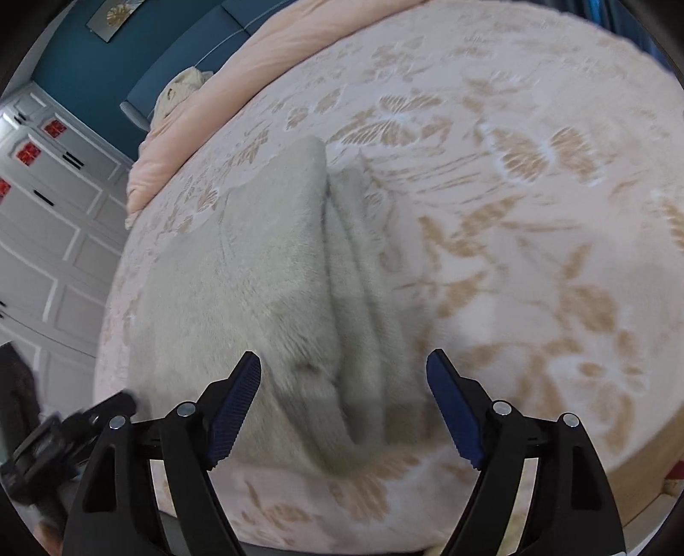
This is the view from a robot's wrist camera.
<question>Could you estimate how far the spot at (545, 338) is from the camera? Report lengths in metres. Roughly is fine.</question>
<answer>0.11 m</answer>
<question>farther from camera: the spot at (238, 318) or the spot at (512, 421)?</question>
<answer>the spot at (238, 318)</answer>
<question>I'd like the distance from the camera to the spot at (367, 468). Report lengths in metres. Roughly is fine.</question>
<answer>0.13 m</answer>
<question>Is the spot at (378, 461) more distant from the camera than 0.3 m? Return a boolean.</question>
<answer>false</answer>
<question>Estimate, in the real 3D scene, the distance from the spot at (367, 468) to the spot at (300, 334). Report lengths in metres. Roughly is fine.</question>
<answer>0.09 m</answer>
